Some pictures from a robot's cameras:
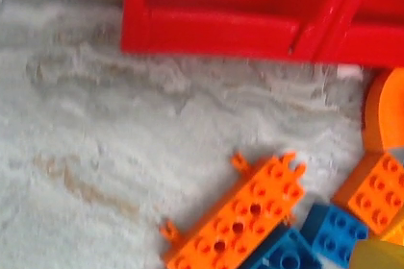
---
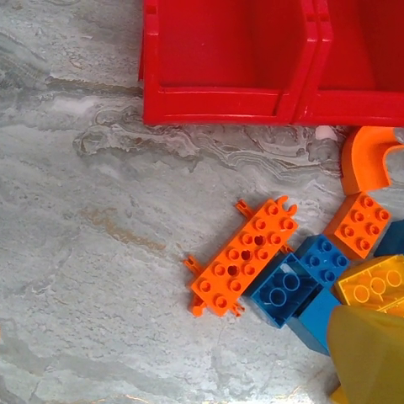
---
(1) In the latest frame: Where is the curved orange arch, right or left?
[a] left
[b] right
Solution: b
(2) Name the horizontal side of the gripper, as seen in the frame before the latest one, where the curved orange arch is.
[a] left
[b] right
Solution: b
